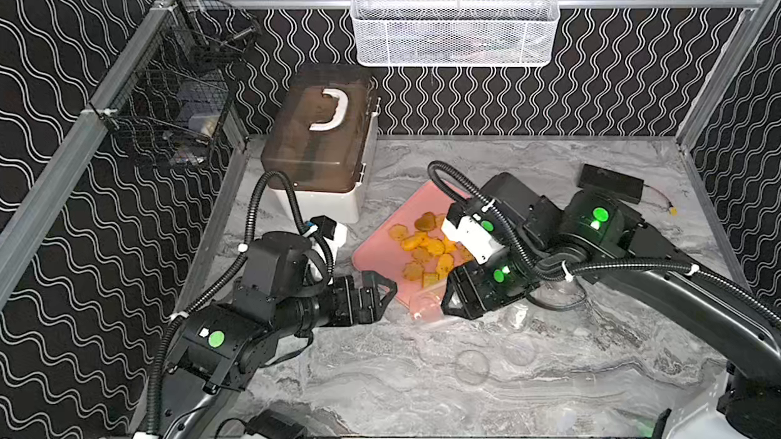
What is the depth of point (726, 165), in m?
1.08
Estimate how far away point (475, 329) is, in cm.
91.1
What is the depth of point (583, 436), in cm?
79.5
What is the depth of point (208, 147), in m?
0.76
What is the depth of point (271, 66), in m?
1.10
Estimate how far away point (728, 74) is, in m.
1.07
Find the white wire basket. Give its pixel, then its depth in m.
(435, 20), 0.608 m
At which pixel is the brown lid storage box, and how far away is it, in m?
(319, 138), 1.087 m
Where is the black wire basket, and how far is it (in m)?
(169, 94), 0.956 m
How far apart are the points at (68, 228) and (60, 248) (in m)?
0.03
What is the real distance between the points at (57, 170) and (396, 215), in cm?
61.1
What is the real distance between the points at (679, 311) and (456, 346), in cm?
52.8
